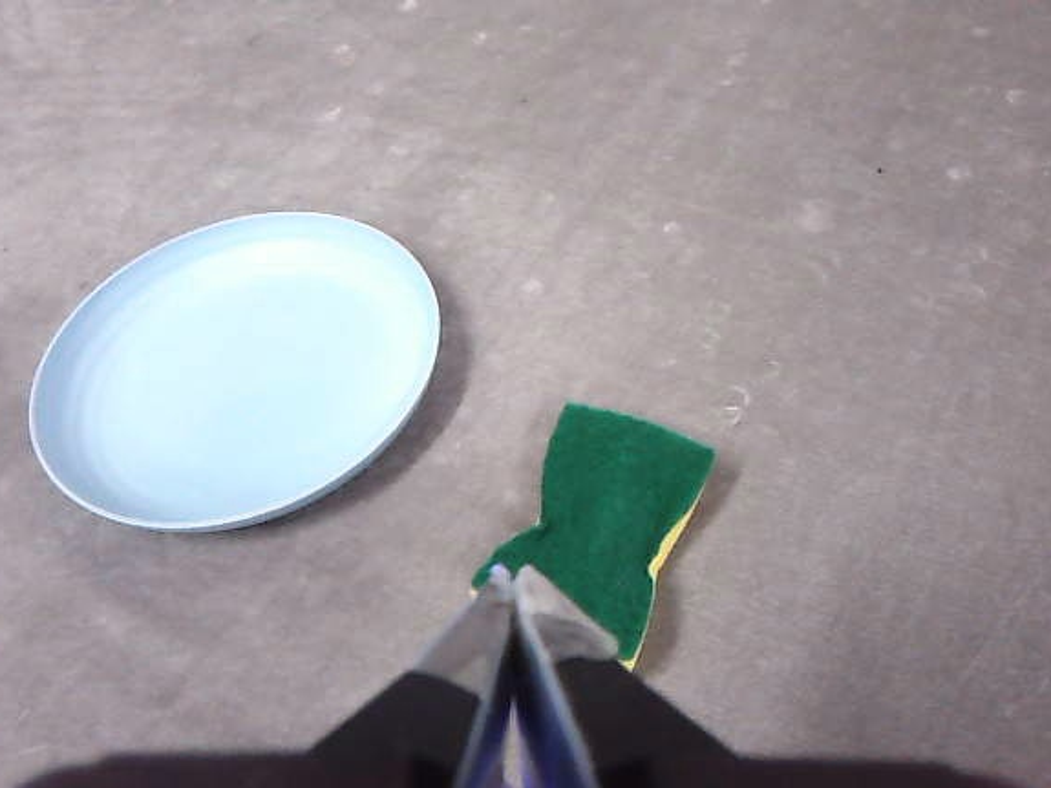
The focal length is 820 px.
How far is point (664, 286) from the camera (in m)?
0.43
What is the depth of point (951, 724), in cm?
29.3
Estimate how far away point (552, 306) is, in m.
0.43
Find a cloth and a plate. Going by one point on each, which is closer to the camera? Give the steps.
Cloth: at (620, 514), depth ≈ 31.7 cm
Plate: at (240, 366), depth ≈ 42.2 cm
Compare the depths: 31.7 < 42.2
Answer: cloth
